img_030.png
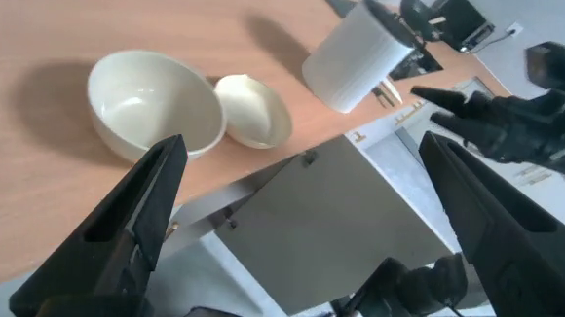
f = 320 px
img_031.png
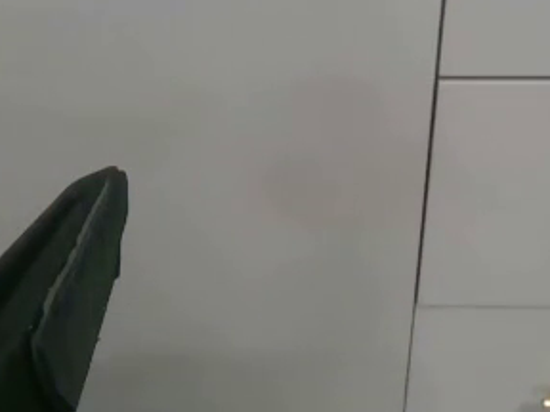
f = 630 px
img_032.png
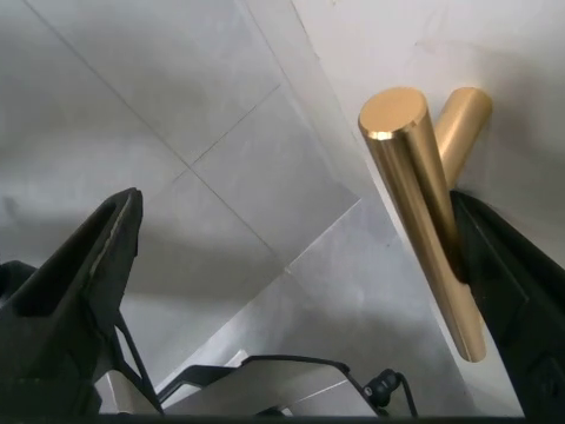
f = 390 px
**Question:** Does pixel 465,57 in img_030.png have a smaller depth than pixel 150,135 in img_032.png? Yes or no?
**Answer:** No

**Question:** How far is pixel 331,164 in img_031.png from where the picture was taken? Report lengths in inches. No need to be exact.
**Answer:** About 17 in

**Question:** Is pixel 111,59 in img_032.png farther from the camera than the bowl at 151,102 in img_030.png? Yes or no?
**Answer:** Yes

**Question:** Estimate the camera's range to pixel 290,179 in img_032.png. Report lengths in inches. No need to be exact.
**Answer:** About 28 in

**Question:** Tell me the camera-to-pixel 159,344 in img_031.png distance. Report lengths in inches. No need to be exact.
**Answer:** About 23 in

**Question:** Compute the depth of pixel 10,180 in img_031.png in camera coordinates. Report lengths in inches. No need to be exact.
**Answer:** About 19 in

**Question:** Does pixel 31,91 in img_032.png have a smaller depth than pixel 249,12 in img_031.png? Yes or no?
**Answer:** No

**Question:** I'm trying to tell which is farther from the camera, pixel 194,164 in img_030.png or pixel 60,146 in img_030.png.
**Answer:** Pixel 194,164 in img_030.png

